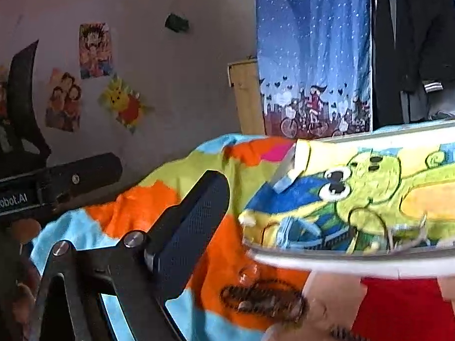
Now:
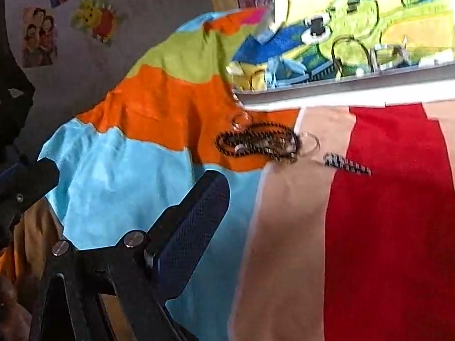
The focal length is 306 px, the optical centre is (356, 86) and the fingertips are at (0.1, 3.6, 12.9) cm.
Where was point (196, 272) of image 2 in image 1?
out of view
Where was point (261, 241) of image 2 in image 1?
out of view
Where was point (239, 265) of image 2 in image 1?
out of view
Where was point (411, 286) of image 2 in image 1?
out of view
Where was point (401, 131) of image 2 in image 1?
[412, 309]
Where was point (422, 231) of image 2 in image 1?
out of view
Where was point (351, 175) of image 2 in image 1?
out of view
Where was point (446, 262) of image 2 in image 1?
out of view
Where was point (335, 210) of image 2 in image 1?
out of view
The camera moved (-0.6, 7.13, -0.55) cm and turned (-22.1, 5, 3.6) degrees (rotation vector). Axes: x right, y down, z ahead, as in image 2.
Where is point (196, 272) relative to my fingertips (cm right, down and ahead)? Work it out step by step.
In image 1: out of view, so can't triangulate
Depth: about 20.8 cm
Right of the camera: about -14.3 cm
Down from the camera: about 16.6 cm
Offset = (right, down, depth) - fingertips = (-14.3, 16.6, 20.8) - (0.1, 3.6, 12.9) = (-14.4, 13.0, 7.9) cm
Would closing now pinch that exact spot? no
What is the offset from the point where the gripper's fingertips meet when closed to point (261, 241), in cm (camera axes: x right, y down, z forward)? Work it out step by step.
In image 1: out of view, so can't triangulate
Depth: about 24.0 cm
Right of the camera: about -8.6 cm
Down from the camera: about 13.9 cm
Offset = (right, down, depth) - fingertips = (-8.6, 13.9, 24.0) - (0.1, 3.6, 12.9) = (-8.7, 10.3, 11.1) cm
Would closing now pinch that exact spot? no
